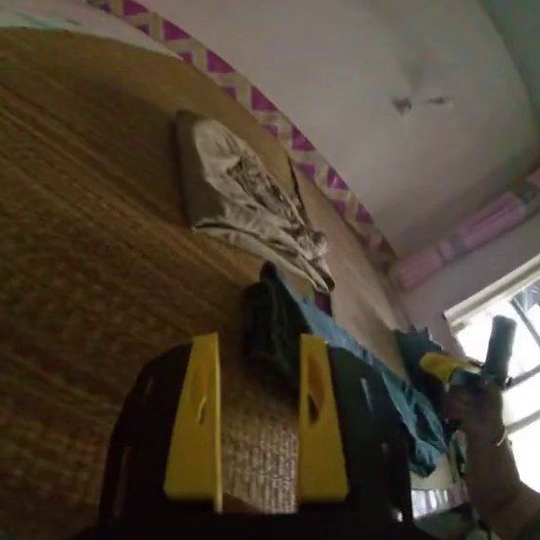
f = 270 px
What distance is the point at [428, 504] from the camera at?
Roughly 521 millimeters.
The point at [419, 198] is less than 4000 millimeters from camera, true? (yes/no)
Yes
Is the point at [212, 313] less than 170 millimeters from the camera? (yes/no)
No
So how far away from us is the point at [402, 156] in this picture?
Close to 2090 millimeters.
